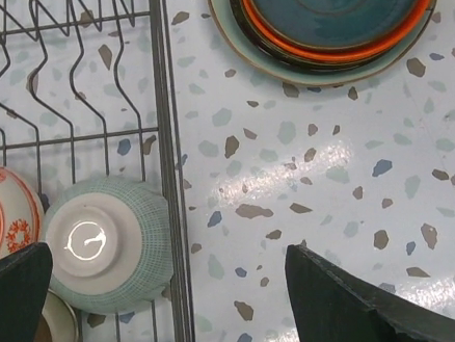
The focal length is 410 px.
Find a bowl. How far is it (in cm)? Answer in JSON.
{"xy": [107, 234], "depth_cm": 26.9}
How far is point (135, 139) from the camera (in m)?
0.365
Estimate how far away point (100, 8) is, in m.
0.388
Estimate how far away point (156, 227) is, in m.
0.291
